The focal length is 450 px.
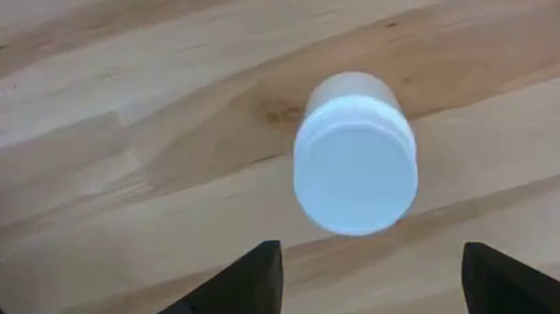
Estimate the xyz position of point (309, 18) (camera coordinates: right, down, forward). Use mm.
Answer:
(12, -54, 179)

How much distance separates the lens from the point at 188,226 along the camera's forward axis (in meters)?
0.221

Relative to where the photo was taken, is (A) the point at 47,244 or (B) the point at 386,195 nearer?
(B) the point at 386,195

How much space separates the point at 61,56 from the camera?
199 mm

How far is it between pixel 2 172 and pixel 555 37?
25.1cm

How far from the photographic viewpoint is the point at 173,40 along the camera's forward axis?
19.0 centimetres

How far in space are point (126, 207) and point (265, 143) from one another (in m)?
0.077

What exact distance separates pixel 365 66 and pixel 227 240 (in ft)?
0.350

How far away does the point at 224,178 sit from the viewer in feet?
0.685

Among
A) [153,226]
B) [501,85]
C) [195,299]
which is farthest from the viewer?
[153,226]

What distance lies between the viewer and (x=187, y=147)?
0.676 feet

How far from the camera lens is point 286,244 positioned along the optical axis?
0.713 ft

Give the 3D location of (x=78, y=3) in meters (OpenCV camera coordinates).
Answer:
(-0.079, -0.061, 0.190)

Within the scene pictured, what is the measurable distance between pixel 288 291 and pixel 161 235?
0.070m

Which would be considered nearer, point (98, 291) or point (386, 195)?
point (386, 195)

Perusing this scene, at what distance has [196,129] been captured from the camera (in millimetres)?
202

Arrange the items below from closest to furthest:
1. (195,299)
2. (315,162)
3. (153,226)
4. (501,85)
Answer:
(195,299), (315,162), (501,85), (153,226)

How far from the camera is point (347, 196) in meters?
0.127

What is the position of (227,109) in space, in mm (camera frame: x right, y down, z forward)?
(-22, -20, 197)

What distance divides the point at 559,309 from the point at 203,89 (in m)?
0.160

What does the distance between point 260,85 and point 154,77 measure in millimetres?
45

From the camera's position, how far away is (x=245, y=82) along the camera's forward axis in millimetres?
192

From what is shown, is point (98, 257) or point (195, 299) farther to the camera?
point (98, 257)
